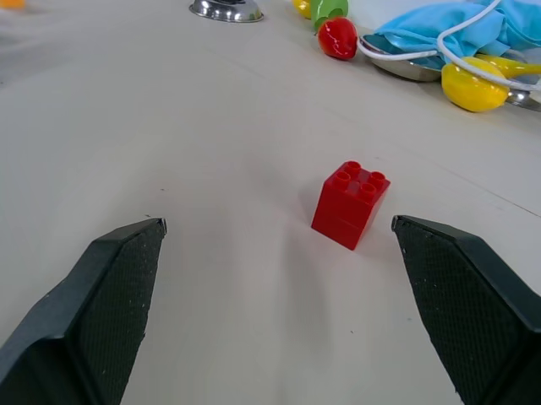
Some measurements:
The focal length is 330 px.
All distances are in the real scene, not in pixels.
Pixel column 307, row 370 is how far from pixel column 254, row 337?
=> around 2.8 centimetres
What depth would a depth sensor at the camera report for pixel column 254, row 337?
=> around 15.4 centimetres
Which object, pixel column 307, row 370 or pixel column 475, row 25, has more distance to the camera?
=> pixel column 475, row 25
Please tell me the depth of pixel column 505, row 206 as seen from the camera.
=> around 26.6 centimetres
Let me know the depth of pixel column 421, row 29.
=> around 49.0 centimetres
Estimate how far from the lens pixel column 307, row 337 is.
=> around 15.7 centimetres
